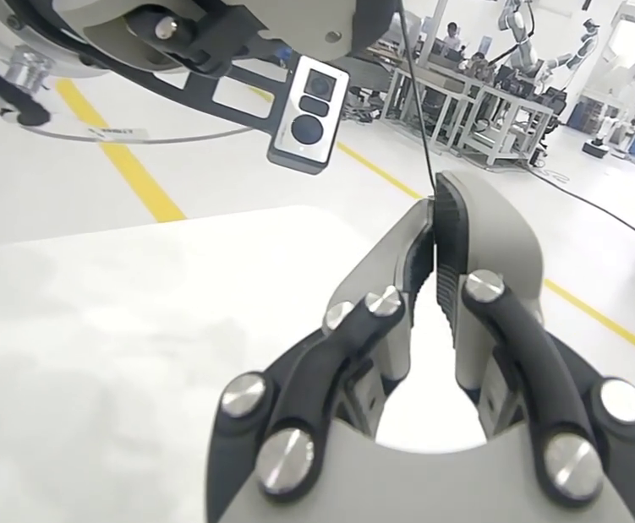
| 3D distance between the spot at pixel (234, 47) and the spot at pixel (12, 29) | 107 mm |
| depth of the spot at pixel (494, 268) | 87 mm |
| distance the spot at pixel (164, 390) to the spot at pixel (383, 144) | 3250 mm |
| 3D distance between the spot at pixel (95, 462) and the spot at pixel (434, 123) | 4035 mm |
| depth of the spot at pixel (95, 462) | 289 mm |
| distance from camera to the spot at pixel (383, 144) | 3294 mm |
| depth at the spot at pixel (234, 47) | 138 mm |
